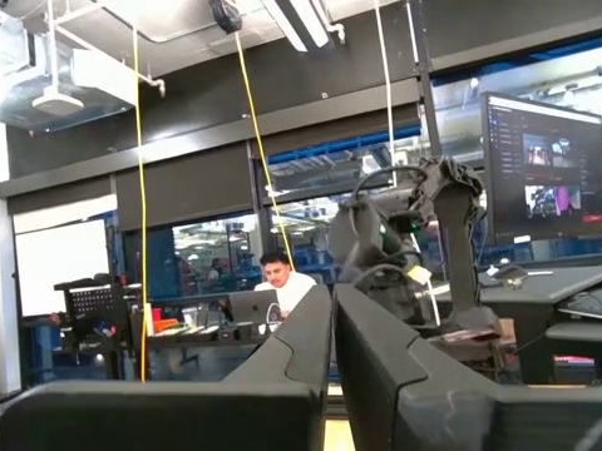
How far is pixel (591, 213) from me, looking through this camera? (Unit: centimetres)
That's 111.5 cm.
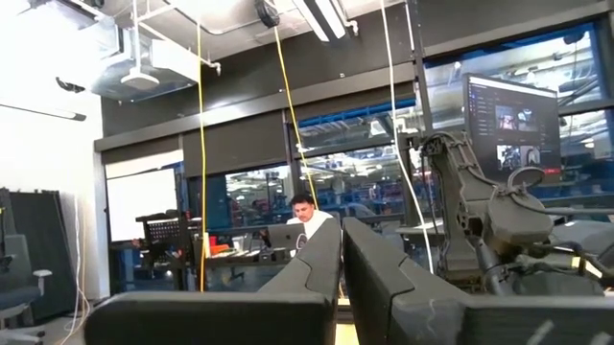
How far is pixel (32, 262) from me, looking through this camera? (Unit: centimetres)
That's 327.9 cm.
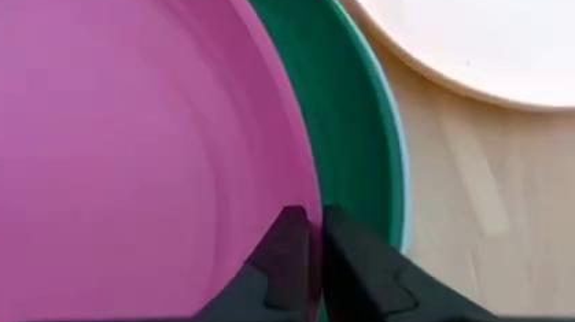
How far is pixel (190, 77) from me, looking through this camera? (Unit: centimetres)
That's 11.9 cm.
